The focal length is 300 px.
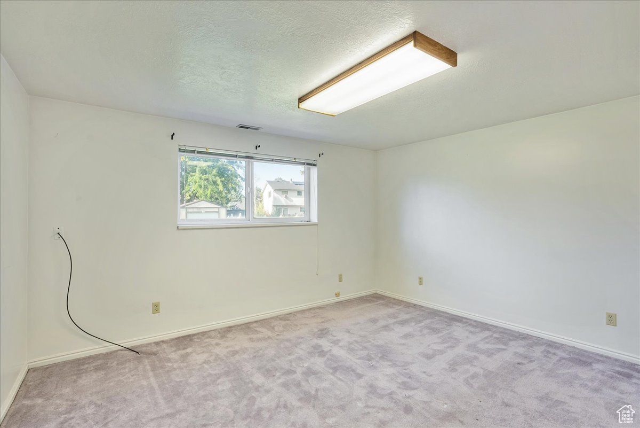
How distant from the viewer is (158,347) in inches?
112

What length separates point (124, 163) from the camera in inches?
113

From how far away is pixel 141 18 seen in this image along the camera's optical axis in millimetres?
1518

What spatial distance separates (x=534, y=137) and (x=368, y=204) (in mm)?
2295

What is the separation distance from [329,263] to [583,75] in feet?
10.7

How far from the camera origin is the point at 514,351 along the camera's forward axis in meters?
2.76

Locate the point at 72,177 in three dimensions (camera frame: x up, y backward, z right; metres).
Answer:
(0.32, -2.64, -2.15)

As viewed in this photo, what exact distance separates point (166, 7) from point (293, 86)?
3.49 ft

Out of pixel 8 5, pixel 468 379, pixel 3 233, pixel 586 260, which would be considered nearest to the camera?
pixel 8 5

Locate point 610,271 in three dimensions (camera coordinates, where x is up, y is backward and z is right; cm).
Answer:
(-51, -270, 258)

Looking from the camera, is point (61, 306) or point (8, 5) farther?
point (61, 306)

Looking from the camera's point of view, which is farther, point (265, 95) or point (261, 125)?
point (261, 125)

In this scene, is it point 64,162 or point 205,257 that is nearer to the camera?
point 64,162

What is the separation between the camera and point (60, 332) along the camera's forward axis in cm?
258

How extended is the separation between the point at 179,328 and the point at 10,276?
4.85ft

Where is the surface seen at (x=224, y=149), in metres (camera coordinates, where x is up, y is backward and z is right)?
(0.72, -3.41, -1.07)

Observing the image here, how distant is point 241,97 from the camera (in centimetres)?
256

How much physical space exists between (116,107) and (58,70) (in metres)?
0.72

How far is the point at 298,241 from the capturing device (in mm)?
4012

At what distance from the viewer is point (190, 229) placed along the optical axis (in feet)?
10.5

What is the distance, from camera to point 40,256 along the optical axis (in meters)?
2.51

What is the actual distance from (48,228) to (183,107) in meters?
1.52

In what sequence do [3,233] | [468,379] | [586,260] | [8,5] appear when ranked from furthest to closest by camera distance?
[586,260] → [468,379] → [3,233] → [8,5]
